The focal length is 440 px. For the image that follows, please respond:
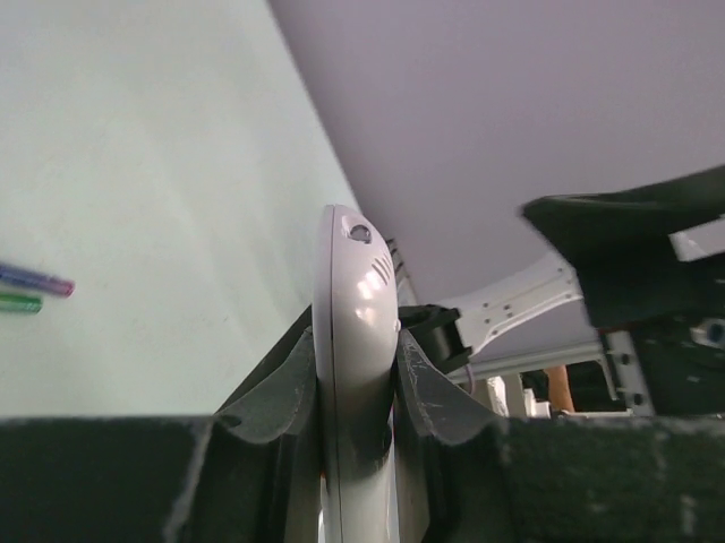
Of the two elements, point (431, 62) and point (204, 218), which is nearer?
point (204, 218)

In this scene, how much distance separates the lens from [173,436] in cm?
3.4

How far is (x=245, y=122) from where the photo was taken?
522mm

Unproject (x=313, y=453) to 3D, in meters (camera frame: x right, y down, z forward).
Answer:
(-0.012, 0.041, 0.102)

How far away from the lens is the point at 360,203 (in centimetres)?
81.9

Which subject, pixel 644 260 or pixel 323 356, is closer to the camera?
pixel 323 356

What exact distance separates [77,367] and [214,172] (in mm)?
237

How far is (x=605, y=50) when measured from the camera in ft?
2.02

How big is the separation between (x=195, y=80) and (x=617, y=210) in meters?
0.43

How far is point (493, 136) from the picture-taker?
0.71 meters

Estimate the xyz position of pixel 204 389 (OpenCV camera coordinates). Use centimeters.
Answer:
(-13.4, 9.5, 36.4)

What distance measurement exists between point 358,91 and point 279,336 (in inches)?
18.45

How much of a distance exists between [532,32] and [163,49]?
50.2 centimetres

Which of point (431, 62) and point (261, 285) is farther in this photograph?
point (431, 62)

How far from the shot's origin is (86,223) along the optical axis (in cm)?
31.2

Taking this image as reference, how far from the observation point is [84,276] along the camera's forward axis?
30.0 cm

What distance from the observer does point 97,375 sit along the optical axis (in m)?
0.29

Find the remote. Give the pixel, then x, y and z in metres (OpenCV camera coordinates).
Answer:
[355,296], at (-0.002, 0.005, 0.097)
